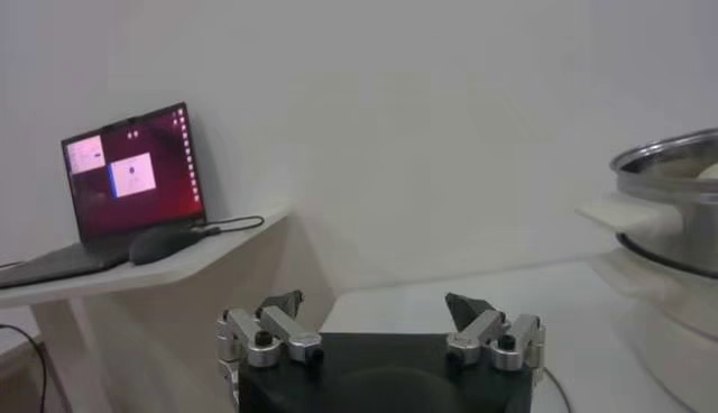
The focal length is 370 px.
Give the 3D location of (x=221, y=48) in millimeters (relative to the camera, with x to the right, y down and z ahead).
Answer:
(-294, -349, 786)

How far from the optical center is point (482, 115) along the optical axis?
25.98 inches

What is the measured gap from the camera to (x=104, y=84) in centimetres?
89.1

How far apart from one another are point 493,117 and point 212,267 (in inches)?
27.24

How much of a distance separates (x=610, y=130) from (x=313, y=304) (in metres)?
0.65

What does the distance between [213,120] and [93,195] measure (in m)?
0.39

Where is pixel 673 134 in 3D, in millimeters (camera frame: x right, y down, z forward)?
(504, -125, 587)

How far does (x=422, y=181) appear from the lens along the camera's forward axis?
2.327 feet

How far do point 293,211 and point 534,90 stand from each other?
1.690 feet

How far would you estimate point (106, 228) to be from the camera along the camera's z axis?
0.91 metres

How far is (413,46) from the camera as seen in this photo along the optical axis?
2.208 feet

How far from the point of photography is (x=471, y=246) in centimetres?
70.2

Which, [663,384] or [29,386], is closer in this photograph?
[663,384]

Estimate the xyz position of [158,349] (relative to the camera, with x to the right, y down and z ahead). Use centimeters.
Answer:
(-52.5, 35.8, 96.2)

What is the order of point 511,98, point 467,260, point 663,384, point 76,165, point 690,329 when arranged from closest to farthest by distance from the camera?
point 690,329
point 663,384
point 511,98
point 467,260
point 76,165

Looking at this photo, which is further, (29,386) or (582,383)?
(29,386)

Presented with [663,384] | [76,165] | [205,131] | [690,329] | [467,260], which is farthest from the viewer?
[76,165]

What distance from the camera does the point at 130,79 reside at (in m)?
0.87

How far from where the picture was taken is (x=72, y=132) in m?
0.95

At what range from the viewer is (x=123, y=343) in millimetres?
995

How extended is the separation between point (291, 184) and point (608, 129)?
0.59 metres

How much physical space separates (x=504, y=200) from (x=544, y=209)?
70mm

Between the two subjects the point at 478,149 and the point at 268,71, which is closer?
the point at 478,149
